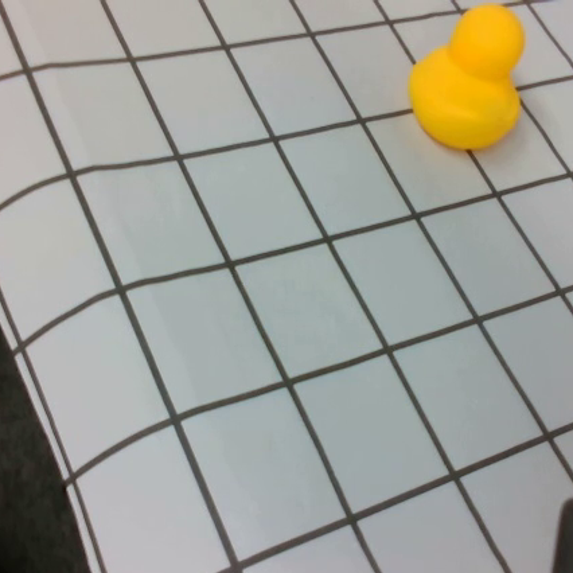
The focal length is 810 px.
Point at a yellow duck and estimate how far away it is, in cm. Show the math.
Position in the image: (466, 104)
Edges: (412, 73), (510, 79)
Apparent size = √((510 − 412)² + (79 − 73)²) = 98 px
Real size ≈ 3.8 cm
Distance from the camera = focal length × real size / apparent size = 810 × 3.8 / 98 = 31.4 cm
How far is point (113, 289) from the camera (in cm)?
25.7
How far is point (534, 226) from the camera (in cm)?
31.8
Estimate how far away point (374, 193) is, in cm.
30.6
